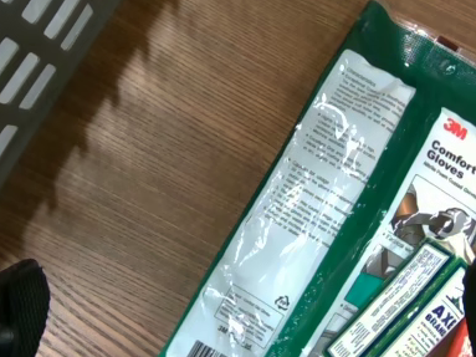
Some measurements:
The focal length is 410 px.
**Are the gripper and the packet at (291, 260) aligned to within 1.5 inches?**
nope

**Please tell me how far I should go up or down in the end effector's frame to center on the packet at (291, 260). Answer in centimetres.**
It's 9.2 centimetres down in the gripper's frame.

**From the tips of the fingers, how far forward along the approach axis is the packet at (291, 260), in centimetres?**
Around 10.7 centimetres to go.

